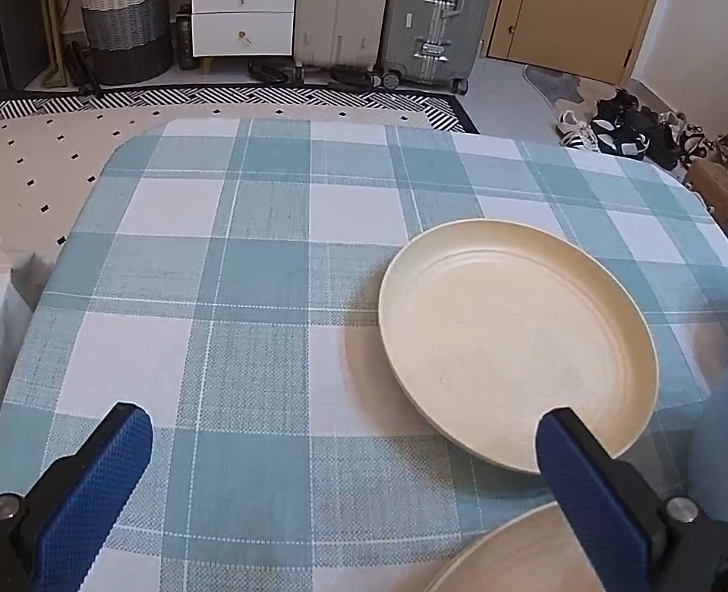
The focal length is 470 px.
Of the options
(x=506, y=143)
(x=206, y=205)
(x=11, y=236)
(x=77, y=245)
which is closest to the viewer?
(x=77, y=245)

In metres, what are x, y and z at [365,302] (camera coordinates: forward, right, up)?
(0.376, 0.001, -0.005)

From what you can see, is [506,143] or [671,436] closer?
[671,436]

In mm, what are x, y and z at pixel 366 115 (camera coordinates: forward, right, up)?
(1769, 13, 726)

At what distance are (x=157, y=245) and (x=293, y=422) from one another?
0.207 metres

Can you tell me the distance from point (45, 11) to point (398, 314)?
2559 millimetres

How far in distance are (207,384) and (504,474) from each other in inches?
8.39

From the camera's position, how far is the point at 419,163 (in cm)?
52.6

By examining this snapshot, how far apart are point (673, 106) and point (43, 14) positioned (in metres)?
3.736

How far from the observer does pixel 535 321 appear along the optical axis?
1.245ft

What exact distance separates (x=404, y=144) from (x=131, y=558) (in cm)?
51.4

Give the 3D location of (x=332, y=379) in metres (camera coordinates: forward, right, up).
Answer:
(0.324, -0.022, -0.059)

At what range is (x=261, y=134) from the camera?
1.725 ft

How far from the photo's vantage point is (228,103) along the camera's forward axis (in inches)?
68.06

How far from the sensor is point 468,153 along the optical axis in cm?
55.8

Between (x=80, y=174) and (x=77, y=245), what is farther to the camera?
(x=80, y=174)

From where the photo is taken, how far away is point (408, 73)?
1979 mm

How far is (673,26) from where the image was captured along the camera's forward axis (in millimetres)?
2170

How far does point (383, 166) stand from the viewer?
511 mm

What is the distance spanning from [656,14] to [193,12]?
286.9 cm

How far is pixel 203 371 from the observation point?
1.023ft

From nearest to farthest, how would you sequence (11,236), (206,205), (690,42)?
(206,205) < (11,236) < (690,42)

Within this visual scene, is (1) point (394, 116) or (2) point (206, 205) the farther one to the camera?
(1) point (394, 116)
